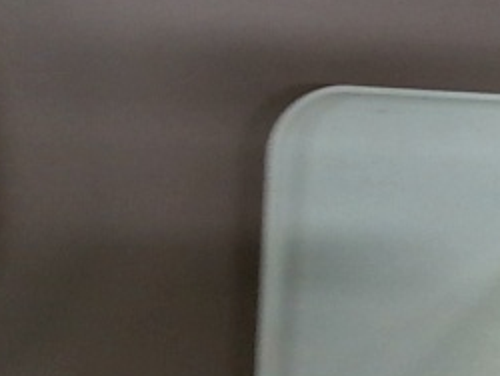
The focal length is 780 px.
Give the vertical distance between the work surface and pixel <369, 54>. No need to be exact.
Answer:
0 millimeters
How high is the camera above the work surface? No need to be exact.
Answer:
361 millimeters
